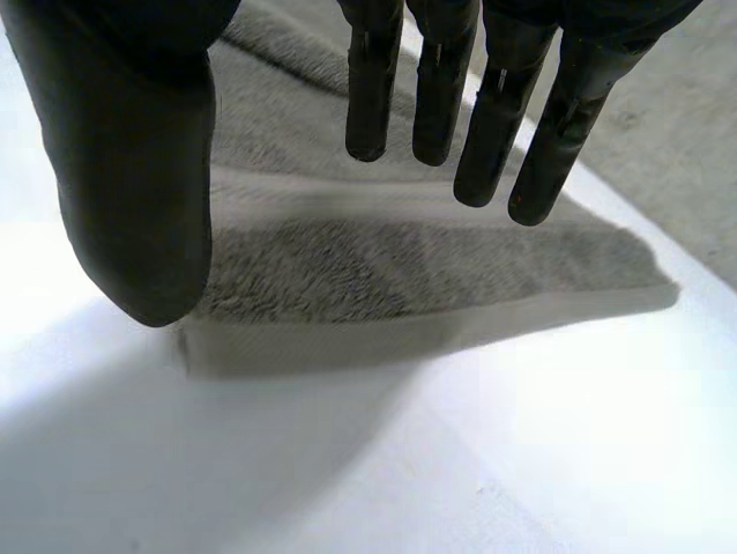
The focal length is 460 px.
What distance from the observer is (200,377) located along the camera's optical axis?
0.129m

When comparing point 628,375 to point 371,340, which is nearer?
point 371,340

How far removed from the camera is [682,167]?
0.550 m

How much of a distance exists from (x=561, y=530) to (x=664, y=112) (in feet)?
1.818

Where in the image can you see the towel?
(345, 265)

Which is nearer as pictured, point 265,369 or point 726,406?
point 265,369

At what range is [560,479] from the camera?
0.604 feet

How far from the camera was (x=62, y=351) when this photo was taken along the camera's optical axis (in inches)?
4.56

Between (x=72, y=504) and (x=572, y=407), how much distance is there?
0.668ft

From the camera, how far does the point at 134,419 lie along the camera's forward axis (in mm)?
114

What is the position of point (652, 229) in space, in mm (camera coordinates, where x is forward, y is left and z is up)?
(564, -352, 59)

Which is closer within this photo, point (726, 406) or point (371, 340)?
point (371, 340)

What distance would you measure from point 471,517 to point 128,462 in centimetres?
10.6

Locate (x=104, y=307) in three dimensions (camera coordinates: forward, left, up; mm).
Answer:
(129, 76, -9)

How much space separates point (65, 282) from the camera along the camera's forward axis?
12.8 centimetres

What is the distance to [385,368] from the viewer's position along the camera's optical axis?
0.172m

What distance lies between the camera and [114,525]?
99mm

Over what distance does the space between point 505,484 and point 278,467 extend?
0.290 ft
